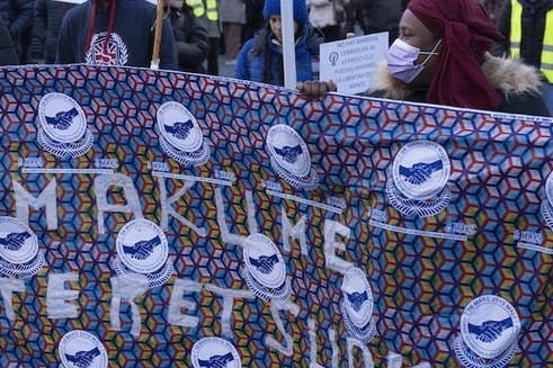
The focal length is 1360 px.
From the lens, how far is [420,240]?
376 cm

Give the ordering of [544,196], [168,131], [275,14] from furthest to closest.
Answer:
[275,14], [168,131], [544,196]

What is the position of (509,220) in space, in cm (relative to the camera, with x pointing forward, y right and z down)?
(370, 62, 10)

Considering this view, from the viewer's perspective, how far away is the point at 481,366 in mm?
3723

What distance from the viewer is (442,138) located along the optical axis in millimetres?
3779

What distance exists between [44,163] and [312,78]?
3.56m

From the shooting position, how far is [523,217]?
145 inches

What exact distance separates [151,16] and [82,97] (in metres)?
2.14

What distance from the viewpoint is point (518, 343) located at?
146 inches

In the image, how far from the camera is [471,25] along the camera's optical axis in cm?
427

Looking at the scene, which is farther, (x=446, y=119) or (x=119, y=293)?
(x=119, y=293)

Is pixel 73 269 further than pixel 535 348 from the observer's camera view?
Yes

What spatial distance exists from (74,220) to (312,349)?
94 centimetres

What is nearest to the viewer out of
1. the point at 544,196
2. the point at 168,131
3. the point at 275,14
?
the point at 544,196

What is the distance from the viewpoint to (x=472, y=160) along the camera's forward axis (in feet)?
12.3

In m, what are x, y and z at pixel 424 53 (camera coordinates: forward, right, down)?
(4.32, 0.46, -0.41)

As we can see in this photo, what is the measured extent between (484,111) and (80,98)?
4.59 feet

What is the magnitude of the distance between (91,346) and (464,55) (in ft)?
5.06

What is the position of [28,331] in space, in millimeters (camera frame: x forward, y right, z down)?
(4580, -842, 503)

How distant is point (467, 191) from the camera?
3.73 m

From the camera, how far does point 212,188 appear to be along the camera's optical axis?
4.30 m

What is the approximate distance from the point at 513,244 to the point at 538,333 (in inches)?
9.8
